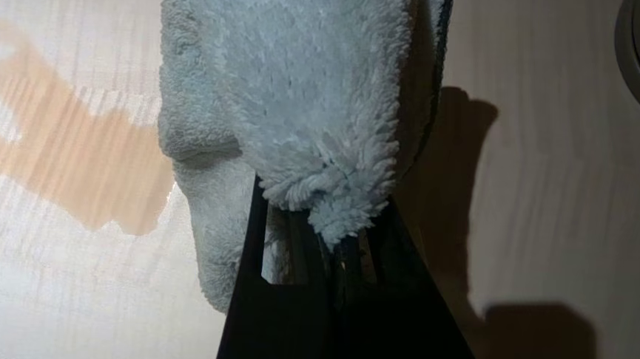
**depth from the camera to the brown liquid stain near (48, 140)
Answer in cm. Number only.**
33.3

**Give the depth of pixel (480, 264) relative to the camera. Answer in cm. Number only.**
29.7

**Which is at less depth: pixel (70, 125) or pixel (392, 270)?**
pixel (392, 270)

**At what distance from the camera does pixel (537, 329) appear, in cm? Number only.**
28.9

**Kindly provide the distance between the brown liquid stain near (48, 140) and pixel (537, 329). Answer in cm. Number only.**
34.6

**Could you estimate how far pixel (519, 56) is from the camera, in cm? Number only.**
31.6

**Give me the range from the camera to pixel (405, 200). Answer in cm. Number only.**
30.4

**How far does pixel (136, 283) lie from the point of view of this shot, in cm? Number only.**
31.2

